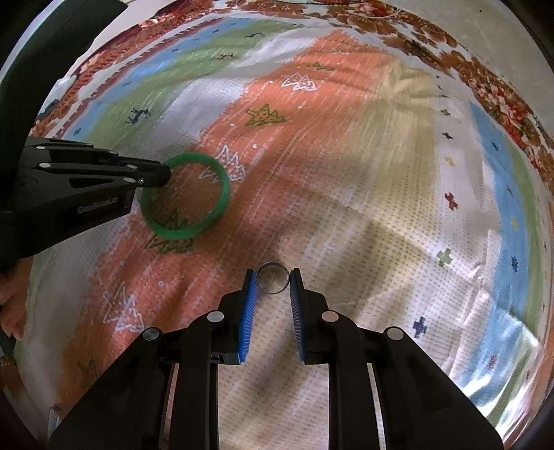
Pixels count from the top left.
The point at x=251, y=383 closer than the point at x=227, y=144?
=> Yes.
What's the range from the camera to the point at x=98, y=179?
=> 72 mm.
I want to know how far the point at x=138, y=242 is from the camera.
=> 134 mm.
Quick check: how far is the point at x=125, y=97 from the point at x=138, y=242?
=> 237 mm.
Is it the point at x=125, y=97 or the point at x=342, y=142 that's farther from the camera?
=> The point at x=125, y=97.
Please report the distance between the lens and the point at x=271, y=114.
=> 180 mm.
Quick check: how far is the point at x=98, y=179 from the point at x=342, y=142?
=> 176 mm.
How much is the distance from the point at x=227, y=144 to the point at x=271, y=114?
=> 54 mm.
